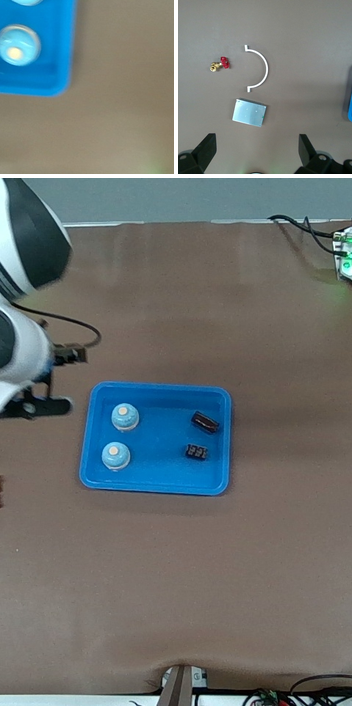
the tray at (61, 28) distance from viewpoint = 0.423 m
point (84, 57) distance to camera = 0.453 m
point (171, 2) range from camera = 0.407 m
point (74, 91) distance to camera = 0.486 m
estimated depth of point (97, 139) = 0.545 m
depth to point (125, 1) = 0.407 m
